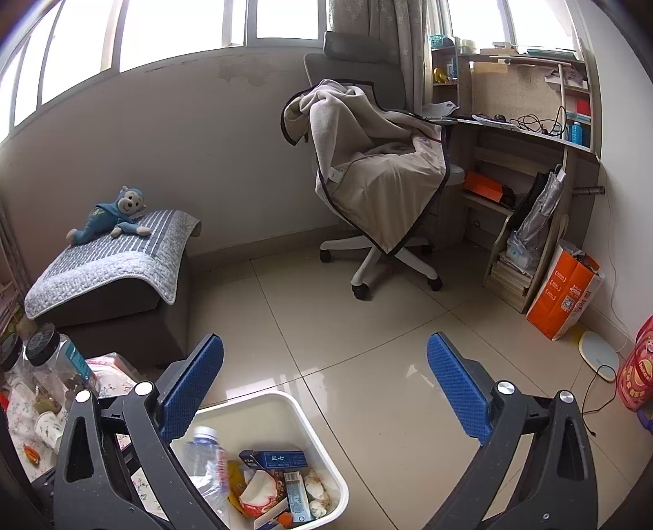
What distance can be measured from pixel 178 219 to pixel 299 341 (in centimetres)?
62.7

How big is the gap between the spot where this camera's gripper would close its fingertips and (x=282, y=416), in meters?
0.310

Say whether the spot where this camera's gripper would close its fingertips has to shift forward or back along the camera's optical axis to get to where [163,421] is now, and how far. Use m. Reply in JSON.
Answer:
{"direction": "back", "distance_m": 0.073}

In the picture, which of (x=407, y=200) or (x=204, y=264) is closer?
(x=407, y=200)

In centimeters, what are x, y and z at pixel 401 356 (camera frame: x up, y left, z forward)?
(-27.6, -22.8, 71.3)

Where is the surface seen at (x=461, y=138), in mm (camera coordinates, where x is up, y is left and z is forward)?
(657, -686, 1030)

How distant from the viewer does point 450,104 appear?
3.417ft

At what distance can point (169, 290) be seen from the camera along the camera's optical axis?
1.846 feet

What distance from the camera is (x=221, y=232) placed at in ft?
3.739

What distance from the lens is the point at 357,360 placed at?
71.4cm

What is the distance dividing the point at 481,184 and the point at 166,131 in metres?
1.503

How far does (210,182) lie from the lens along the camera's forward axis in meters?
1.007

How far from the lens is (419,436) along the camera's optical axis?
1.597 ft

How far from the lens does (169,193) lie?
3.068 feet

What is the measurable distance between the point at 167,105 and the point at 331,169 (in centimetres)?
80.3

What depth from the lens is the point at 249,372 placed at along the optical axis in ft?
2.208

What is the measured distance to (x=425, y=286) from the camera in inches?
39.88

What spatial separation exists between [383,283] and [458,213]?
25.89 inches

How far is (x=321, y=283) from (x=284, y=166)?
0.580 meters

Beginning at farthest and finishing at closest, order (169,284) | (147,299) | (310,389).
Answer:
(310,389)
(169,284)
(147,299)

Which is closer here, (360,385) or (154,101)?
(360,385)

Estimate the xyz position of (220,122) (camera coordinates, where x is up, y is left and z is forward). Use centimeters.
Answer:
(62.6, 46.4, 89.6)

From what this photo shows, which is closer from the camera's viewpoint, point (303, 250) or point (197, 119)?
point (197, 119)

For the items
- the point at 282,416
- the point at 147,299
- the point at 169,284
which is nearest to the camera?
the point at 282,416

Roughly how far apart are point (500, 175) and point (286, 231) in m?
1.181

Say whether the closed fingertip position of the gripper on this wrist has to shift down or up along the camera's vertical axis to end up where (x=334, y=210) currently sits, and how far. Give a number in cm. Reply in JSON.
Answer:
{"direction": "up", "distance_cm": 19.8}

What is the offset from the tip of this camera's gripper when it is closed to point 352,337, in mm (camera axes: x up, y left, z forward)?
(-193, -81, 665)
